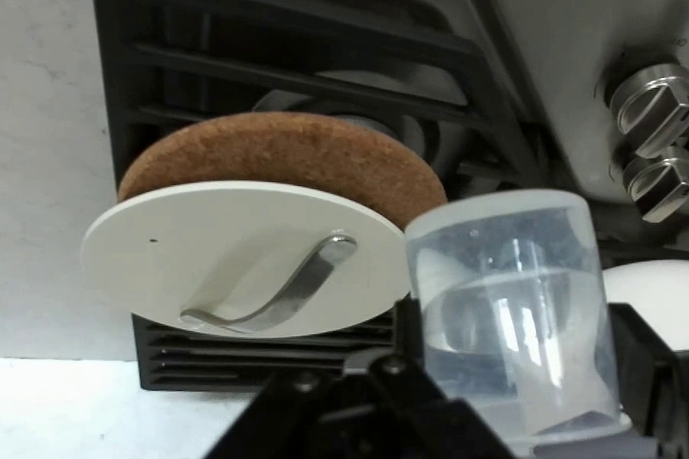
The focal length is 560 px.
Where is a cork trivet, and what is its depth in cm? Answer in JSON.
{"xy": [297, 150], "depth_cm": 26.4}
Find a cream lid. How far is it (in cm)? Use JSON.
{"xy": [243, 255], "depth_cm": 32.9}
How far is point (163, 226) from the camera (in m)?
0.294
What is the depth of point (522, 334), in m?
0.146
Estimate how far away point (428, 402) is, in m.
0.104
